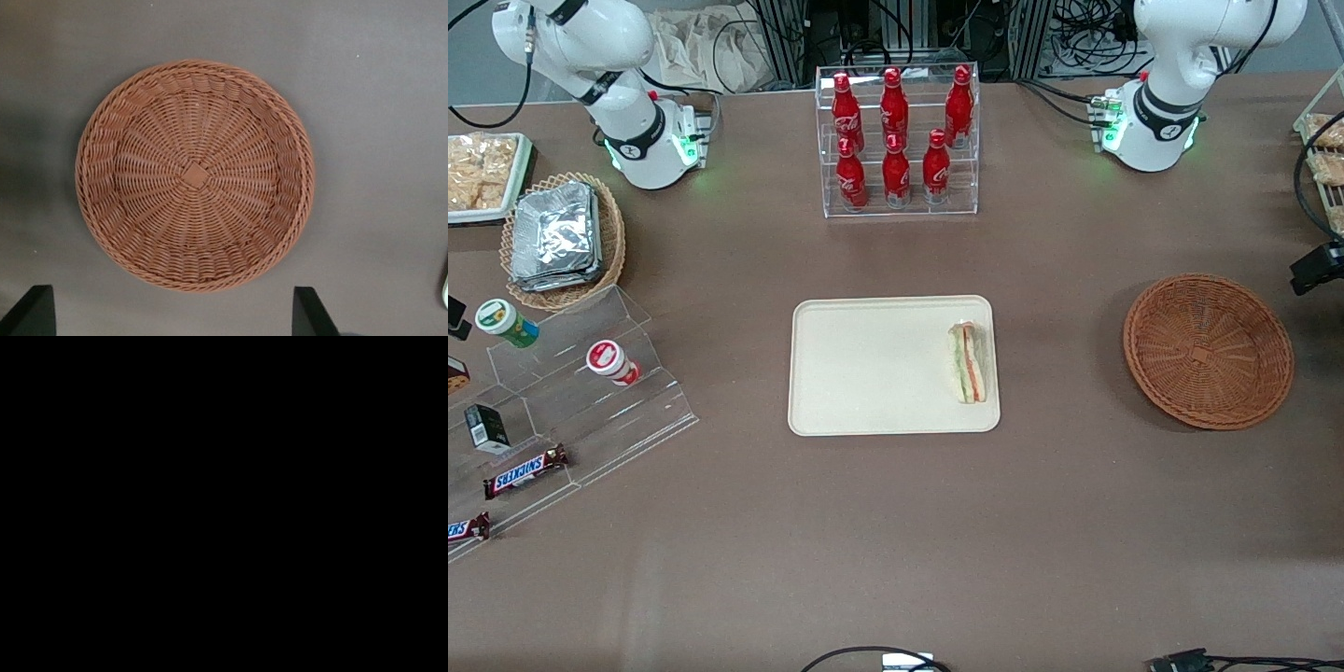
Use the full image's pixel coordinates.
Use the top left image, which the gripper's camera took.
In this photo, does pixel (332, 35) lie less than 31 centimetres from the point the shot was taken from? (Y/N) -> N
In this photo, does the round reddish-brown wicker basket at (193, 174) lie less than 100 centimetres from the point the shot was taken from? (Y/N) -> Y
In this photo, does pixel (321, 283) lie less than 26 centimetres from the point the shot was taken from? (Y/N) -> N
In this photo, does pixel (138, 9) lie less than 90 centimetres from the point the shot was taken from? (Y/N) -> Y
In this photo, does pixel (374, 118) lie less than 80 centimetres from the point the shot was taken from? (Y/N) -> Y
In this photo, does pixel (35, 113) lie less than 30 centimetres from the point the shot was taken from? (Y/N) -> N
